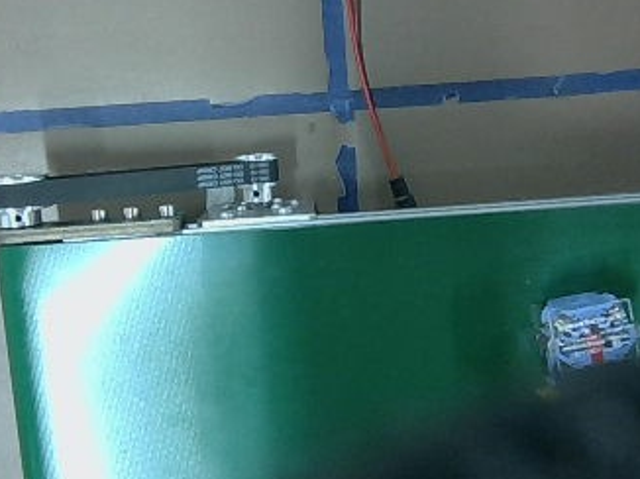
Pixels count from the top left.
Prompt: how far behind the surface at <69, 262>, depth-wise, is the surface at <521, 124>? I need it in inches. Tell me briefly.
Response: My estimate is 2.6 inches.

Prompt: Is the gap between the camera and the surface at <572, 311> smaller than 8 inches?
Response: No.

Prompt: If I'm looking through this camera, how far away is the surface at <499, 332>? I need it in inches. Tell me briefly.
Response: Somewhere near 15.2 inches.

Prompt: Between the surface at <393, 124> and the surface at <69, 262>, how far is it? I need it in inches. Tell me briefly.
Response: Around 6.5 inches.

Prompt: Estimate the camera's range to the surface at <197, 106>. I need it in inches. Tell me briefly.
Response: I'd estimate 17.1 inches.

Prompt: How far is the surface at <193, 342> from me, looking through this camera? I need it in inches. Tell me briefly.
Response: Depth: 15.0 inches.

Prompt: distance from the surface at <197, 106> to the surface at <193, 342>? I need it in inches. Tell me briefly.
Response: Roughly 4.7 inches.

